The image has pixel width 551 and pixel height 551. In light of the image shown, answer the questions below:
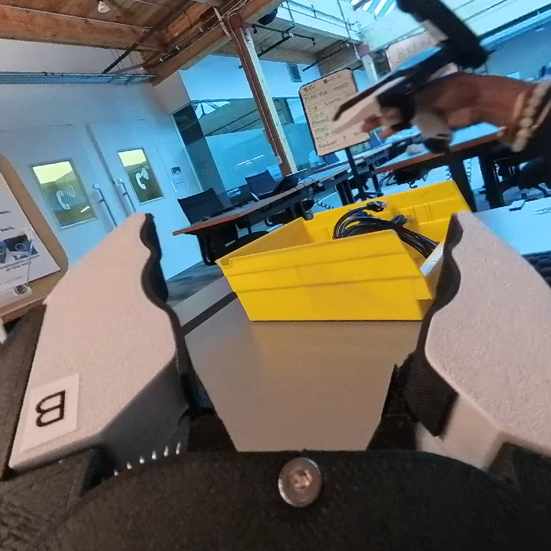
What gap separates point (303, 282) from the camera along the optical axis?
43.3cm

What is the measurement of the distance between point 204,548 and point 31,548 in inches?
0.82

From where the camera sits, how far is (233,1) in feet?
13.899

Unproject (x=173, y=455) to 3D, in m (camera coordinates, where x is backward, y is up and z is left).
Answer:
(-0.058, -0.025, 0.014)

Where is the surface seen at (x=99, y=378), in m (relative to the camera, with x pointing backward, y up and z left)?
(-0.073, -0.018, 0.032)

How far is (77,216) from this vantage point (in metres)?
4.711

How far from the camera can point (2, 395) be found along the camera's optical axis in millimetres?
72

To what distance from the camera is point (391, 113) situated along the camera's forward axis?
37.5cm

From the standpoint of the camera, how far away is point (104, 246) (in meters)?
0.107

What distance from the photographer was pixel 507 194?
3042mm

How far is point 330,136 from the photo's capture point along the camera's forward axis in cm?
154.1

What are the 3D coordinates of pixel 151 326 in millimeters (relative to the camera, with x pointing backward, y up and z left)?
(-82, -10, 26)

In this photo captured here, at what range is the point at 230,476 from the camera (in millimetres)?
55

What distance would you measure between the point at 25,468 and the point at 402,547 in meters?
0.055
